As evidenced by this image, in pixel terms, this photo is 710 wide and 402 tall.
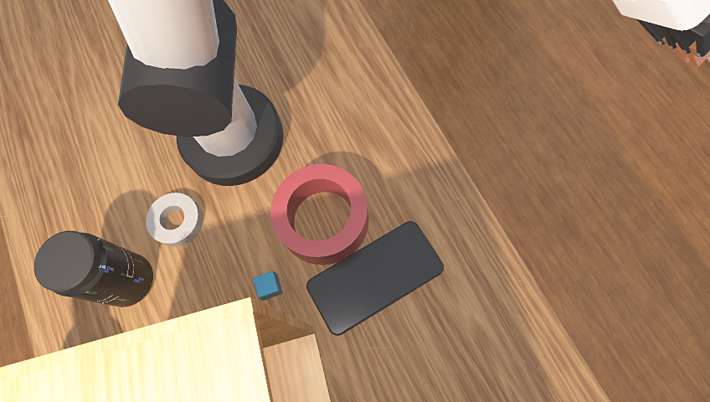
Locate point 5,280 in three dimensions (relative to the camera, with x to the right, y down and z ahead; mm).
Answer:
(-974, 223, 1331)

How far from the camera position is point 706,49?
0.453 metres

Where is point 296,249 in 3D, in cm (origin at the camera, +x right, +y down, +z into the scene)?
(-6.6, 5.6, 54.6)

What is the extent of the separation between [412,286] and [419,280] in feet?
0.035

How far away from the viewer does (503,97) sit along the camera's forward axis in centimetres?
141.1

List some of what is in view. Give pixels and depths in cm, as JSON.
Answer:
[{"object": "jar", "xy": [92, 270], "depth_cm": 47.5}, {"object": "cube", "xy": [267, 286], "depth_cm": 55.8}]

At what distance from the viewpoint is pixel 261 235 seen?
23.78 inches

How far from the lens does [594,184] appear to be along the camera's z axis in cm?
131.0

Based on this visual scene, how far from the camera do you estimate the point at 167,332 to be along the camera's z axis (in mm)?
297

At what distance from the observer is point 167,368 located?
29.0cm

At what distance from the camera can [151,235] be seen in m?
0.593

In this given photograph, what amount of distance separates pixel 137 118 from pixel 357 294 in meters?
0.304

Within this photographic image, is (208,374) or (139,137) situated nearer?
(208,374)

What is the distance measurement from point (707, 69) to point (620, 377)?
0.929 meters

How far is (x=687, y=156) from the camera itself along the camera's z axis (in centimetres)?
131.8

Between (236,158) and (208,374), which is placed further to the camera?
(236,158)

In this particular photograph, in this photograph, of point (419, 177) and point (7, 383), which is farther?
point (419, 177)

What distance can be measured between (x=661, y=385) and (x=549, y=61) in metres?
0.923
